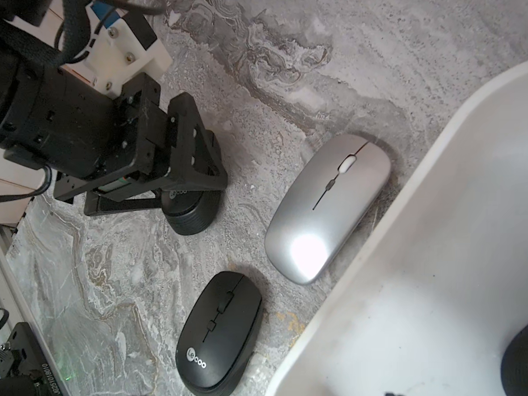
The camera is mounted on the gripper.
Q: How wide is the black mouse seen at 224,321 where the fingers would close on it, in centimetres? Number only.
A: 5.8
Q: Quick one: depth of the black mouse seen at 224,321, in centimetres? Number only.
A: 22.8
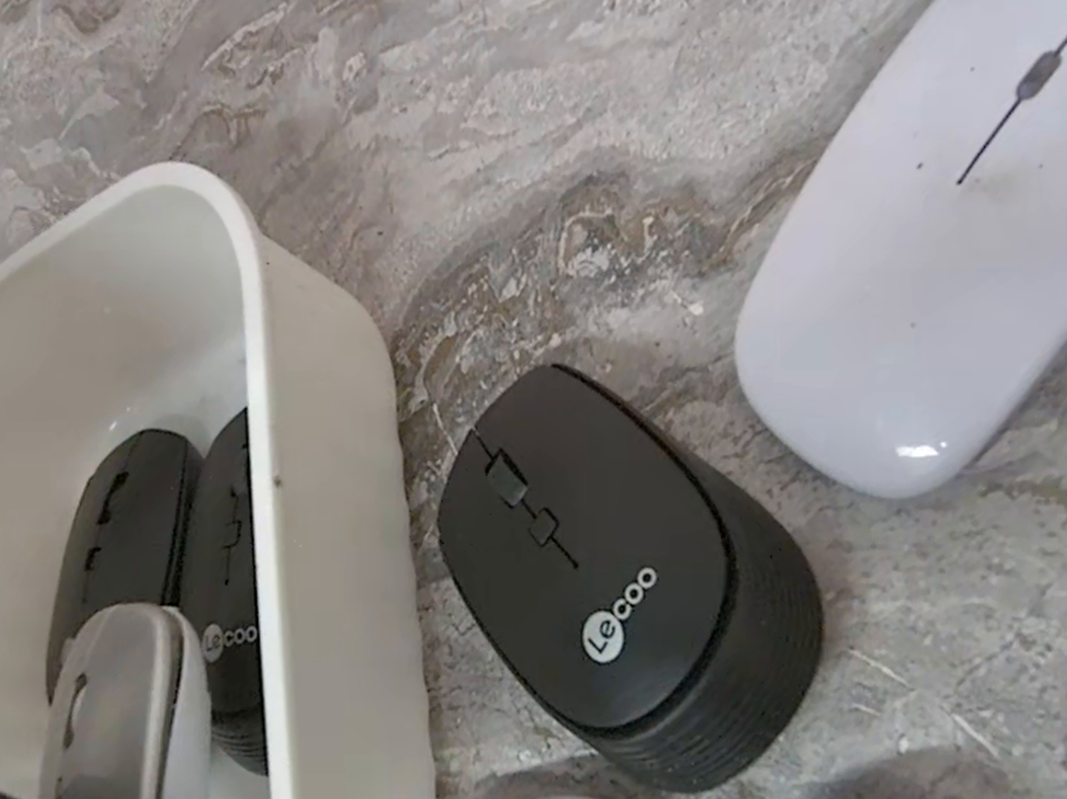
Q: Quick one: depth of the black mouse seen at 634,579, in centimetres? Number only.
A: 20.1
